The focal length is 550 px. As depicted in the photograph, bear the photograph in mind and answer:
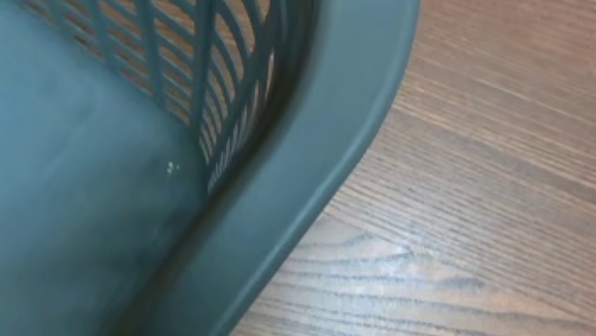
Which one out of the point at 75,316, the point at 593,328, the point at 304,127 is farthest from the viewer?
the point at 593,328

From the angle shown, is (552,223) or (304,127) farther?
(552,223)

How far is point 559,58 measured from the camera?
425mm

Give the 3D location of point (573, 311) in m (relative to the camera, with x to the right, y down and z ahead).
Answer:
(0.194, 0.102, 0.389)

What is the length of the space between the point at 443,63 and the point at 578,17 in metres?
0.112

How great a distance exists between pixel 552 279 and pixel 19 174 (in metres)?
0.373

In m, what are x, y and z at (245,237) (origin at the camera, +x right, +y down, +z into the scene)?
(-0.009, 0.012, 0.092)

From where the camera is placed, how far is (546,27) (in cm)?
42.9

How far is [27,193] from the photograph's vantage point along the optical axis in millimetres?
348

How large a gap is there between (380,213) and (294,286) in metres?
0.079

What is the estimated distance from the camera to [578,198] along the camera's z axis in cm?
40.6

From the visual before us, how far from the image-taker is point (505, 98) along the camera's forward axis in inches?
16.30

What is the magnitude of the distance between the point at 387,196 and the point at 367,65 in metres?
0.297

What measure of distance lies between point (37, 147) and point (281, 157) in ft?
1.017

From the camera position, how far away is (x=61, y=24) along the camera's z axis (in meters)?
0.343

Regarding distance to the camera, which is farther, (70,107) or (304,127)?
(70,107)

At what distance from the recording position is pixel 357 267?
1.236 ft

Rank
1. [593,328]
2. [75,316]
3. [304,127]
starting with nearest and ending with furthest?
[304,127], [75,316], [593,328]

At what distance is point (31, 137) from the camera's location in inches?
13.96

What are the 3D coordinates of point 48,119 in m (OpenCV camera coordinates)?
(-0.166, -0.032, 0.358)

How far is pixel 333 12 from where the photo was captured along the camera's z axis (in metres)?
0.101

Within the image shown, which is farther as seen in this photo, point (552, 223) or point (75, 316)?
point (552, 223)

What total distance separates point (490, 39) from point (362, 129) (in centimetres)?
36.0
